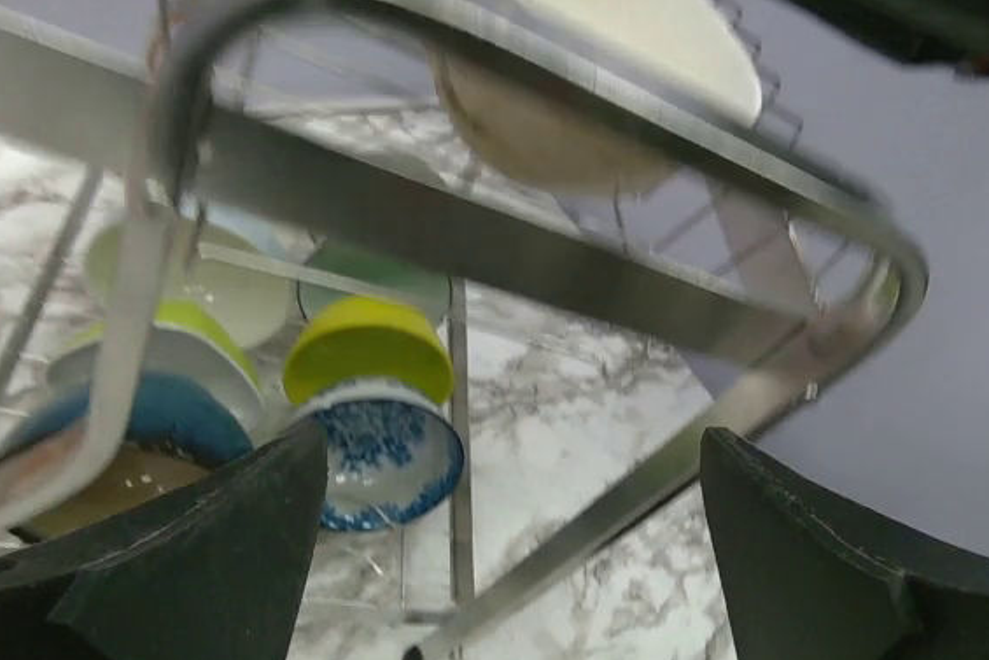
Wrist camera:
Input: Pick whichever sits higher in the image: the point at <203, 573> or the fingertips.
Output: the fingertips
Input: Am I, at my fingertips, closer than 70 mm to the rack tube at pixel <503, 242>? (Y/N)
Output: Y
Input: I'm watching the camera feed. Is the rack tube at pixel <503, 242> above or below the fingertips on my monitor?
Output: above
